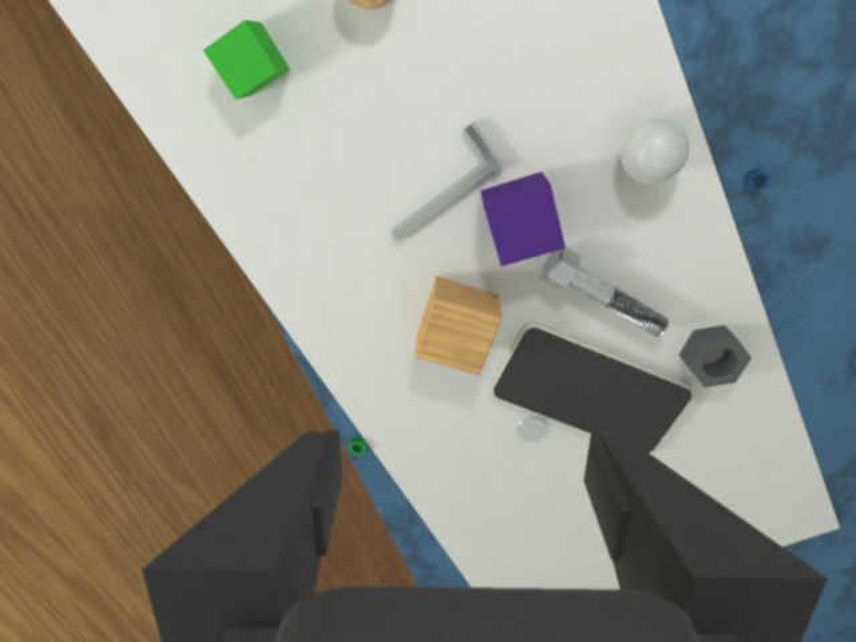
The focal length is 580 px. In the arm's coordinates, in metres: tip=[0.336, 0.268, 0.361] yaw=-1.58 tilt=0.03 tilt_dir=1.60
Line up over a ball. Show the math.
Ball: pixel (654, 150)
Going straight down, the gripper lands at: (458, 212)
Error right in the image: about 0.114 m
Error up in the image: about 0.049 m
Image right, in the arm's axes = (cos(yaw), sin(yaw)) = (cos(-1.58), sin(-1.58)) = (-0.009, -1.000)
Image up, in the arm's axes = (-sin(yaw), cos(yaw)) = (1.000, -0.009)
Move = error right * image right + error up * image up = 0.114 * (-0.009, -1.000) + 0.049 * (1.000, -0.009) = (0.048, -0.114) m
Target = tip + move = (0.336, 0.268) + (0.048, -0.114) = (0.384, 0.154) m
Length of the move = sqrt(0.048^2 + (-0.114)^2) = 0.124 m
Already lined up (within 0.02 m)? 0.124 >= 0.02, so no
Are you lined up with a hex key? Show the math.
Hex key: pixel (459, 186)
Going straight down, the gripper lands at: (458, 212)
Error right in the image: about 0.000 m
Error up in the image: about 0.019 m
Image right, in the arm's axes = (cos(yaw), sin(yaw)) = (cos(-1.58), sin(-1.58)) = (-0.009, -1.000)
Image up, in the arm's axes = (-sin(yaw), cos(yaw)) = (1.000, -0.009)
Move = error right * image right + error up * image up = 0.000 * (-0.009, -1.000) + 0.019 * (1.000, -0.009) = (0.019, 0.000) m
Target = tip + move = (0.336, 0.268) + (0.019, 0.000) = (0.355, 0.268) m
Length of the move = sqrt(0.019^2 + 0.000^2) = 0.019 m
Lined up (within 0.02 m)? 0.019 < 0.02, so yes
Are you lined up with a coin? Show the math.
Coin: pixel (531, 428)
Going straight down, the gripper lands at: (458, 212)
Error right in the image: about 0.065 m
Error up in the image: about -0.178 m
Image right, in the arm's axes = (cos(yaw), sin(yaw)) = (cos(-1.58), sin(-1.58)) = (-0.009, -1.000)
Image up, in the arm's axes = (-sin(yaw), cos(yaw)) = (1.000, -0.009)
Move = error right * image right + error up * image up = 0.065 * (-0.009, -1.000) + (-0.178) * (1.000, -0.009) = (-0.179, -0.063) m
Target = tip + move = (0.336, 0.268) + (-0.179, -0.063) = (0.157, 0.205) m
Length of the move = sqrt((-0.179)^2 + (-0.063)^2) = 0.190 m
Lined up (within 0.02 m)? 0.190 >= 0.02, so no
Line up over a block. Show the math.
Block: pixel (523, 218)
Going straight down, the gripper lands at: (458, 212)
Error right in the image: about 0.040 m
Error up in the image: about 0.007 m
Image right, in the arm's axes = (cos(yaw), sin(yaw)) = (cos(-1.58), sin(-1.58)) = (-0.009, -1.000)
Image up, in the arm's axes = (-sin(yaw), cos(yaw)) = (1.000, -0.009)
Move = error right * image right + error up * image up = 0.040 * (-0.009, -1.000) + 0.007 * (1.000, -0.009) = (0.007, -0.040) m
Target = tip + move = (0.336, 0.268) + (0.007, -0.040) = (0.343, 0.228) m
Length of the move = sqrt(0.007^2 + (-0.040)^2) = 0.041 m
Already lined up (within 0.02 m)? 0.041 >= 0.02, so no
